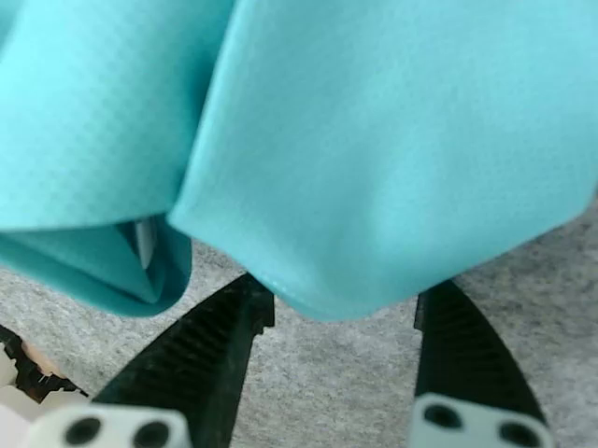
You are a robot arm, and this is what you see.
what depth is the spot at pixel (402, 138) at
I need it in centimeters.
7.8 cm

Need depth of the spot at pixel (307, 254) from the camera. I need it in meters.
0.086 m

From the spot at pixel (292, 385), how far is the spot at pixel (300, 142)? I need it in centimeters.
12.6 cm

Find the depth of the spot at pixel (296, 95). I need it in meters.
0.071 m

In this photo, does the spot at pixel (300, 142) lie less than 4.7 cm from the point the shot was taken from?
no

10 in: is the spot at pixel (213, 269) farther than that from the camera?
no

